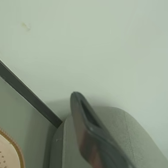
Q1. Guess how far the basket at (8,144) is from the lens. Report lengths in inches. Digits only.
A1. 17.4

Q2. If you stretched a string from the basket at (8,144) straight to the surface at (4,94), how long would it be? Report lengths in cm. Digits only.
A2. 32.2

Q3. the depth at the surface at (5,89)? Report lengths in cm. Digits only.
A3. 73.7

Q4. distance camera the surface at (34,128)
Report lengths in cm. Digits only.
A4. 79.2

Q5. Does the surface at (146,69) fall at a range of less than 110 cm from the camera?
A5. yes

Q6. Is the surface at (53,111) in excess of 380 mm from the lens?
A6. yes

